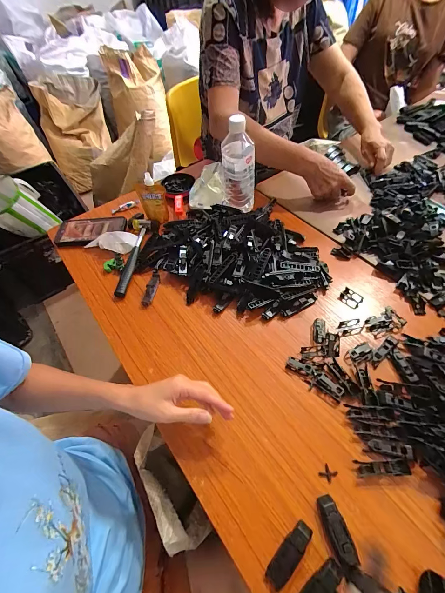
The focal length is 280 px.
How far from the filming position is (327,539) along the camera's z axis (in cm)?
32.6

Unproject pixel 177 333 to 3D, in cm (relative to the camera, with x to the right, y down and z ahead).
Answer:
(-8.3, 6.7, 50.9)

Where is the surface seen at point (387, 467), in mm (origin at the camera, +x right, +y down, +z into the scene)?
(213, 221, 361)

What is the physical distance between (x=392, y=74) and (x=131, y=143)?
47.29 inches

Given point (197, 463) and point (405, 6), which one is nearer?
point (197, 463)

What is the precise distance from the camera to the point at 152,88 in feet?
5.819

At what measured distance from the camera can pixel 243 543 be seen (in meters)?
0.333

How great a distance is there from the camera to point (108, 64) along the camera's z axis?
1.823m

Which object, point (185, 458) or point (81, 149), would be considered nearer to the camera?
point (185, 458)

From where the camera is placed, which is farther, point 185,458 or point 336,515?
point 185,458

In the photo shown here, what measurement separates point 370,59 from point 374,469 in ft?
5.054

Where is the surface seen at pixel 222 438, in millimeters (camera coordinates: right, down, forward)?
(0, 203, 400)

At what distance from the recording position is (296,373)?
1.473ft

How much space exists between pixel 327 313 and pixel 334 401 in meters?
0.158

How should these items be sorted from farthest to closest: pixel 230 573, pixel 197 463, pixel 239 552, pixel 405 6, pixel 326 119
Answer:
pixel 326 119, pixel 405 6, pixel 230 573, pixel 197 463, pixel 239 552

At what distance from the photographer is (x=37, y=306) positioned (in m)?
1.338

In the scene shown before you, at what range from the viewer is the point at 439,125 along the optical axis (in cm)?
85.4

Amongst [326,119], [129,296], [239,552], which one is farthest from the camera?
[326,119]

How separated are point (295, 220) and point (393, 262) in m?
0.230

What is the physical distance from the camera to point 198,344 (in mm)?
493

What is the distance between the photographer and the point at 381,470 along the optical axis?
14.22 inches

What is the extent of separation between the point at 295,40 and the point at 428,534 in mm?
1082

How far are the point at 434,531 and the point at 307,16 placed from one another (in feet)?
3.559
